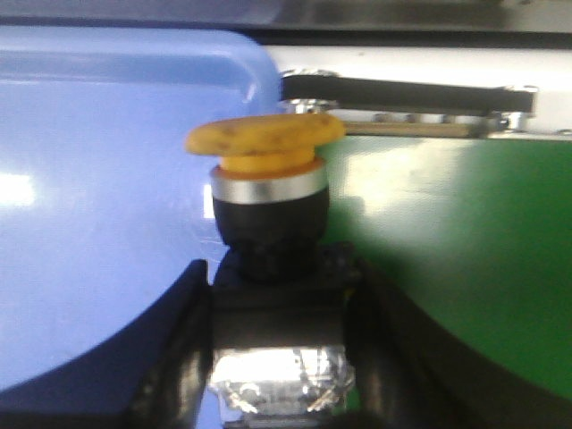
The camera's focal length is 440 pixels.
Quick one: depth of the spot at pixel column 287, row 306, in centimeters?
around 11 cm
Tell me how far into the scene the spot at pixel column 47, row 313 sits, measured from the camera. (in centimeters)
around 27 cm
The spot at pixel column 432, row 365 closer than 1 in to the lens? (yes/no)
no
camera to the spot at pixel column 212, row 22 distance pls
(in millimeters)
around 212 mm
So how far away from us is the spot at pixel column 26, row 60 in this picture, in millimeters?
around 239 mm
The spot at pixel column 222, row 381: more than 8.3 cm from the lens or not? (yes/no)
yes
